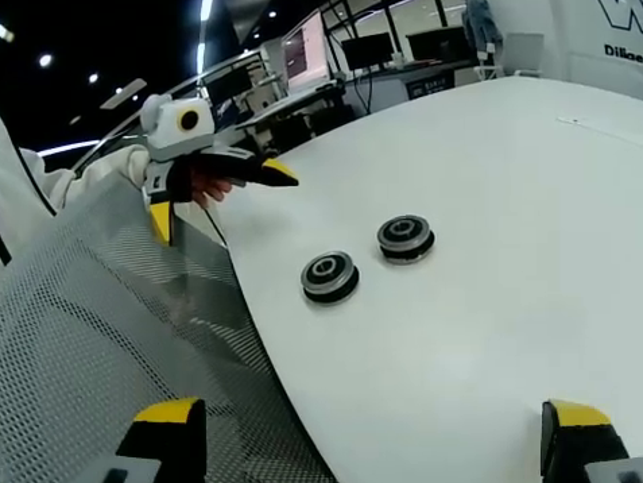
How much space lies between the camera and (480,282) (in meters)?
0.169

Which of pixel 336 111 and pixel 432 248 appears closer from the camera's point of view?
pixel 432 248

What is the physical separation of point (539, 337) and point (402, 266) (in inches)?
4.55

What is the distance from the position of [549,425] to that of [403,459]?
7.1cm

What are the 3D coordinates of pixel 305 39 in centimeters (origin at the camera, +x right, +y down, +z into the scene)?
(-7.6, -62.9, 73.1)

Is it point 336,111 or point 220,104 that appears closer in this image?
point 336,111

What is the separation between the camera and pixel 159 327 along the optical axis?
7.22 inches

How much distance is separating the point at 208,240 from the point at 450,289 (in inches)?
12.23

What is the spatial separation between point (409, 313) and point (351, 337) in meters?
0.041

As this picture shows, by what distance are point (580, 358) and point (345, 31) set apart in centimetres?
520.5

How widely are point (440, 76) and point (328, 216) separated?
7.326 feet

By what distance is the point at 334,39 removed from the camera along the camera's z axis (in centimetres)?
396.8

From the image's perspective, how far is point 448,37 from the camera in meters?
2.240

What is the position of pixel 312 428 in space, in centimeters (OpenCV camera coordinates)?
(-0.9, 10.3, 13.6)

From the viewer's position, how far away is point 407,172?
345 millimetres

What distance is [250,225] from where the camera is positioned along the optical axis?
0.390 meters

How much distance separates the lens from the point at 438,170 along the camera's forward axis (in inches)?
12.63

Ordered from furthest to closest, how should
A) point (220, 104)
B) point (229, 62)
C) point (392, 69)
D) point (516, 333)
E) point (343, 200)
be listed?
point (229, 62) → point (220, 104) → point (392, 69) → point (343, 200) → point (516, 333)

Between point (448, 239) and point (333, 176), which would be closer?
point (448, 239)

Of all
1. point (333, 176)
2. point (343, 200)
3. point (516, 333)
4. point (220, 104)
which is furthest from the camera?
point (220, 104)

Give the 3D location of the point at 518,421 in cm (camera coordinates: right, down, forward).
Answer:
(9.1, 8.5, 9.2)

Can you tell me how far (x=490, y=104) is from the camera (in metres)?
0.517

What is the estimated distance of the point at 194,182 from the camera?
0.328 meters
